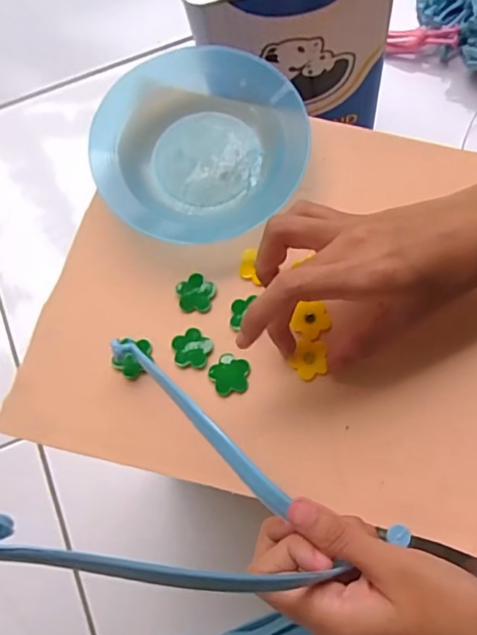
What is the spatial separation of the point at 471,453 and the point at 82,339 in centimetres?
23.1

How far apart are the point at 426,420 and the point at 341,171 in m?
0.164

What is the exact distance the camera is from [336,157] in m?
0.331

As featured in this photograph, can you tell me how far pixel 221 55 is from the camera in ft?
1.117

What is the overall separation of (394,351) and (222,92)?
0.662 ft

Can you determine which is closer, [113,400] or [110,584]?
[113,400]

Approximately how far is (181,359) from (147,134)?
0.148 metres

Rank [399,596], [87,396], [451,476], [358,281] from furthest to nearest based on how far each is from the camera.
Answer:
[87,396], [451,476], [358,281], [399,596]

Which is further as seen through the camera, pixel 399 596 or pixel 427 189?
pixel 427 189

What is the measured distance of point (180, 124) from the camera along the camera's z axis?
352 mm

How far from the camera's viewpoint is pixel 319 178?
1.097ft

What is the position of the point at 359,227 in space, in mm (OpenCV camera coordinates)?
(61, -45, 257)

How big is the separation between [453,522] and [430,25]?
0.575 m

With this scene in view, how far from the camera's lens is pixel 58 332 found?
31.8cm

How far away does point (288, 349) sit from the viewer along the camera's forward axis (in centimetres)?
29.3

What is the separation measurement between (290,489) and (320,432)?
3.5cm

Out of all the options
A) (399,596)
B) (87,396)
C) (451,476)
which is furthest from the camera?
(87,396)

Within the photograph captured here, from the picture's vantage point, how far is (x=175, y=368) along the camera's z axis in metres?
0.311

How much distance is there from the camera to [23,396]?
30.8 centimetres

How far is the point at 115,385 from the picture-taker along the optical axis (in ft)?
1.016

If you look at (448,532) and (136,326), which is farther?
(136,326)

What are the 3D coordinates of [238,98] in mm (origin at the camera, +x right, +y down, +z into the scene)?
(1, -140, 347)

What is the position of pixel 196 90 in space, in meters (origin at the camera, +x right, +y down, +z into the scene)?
(-0.026, -0.147, 0.356)
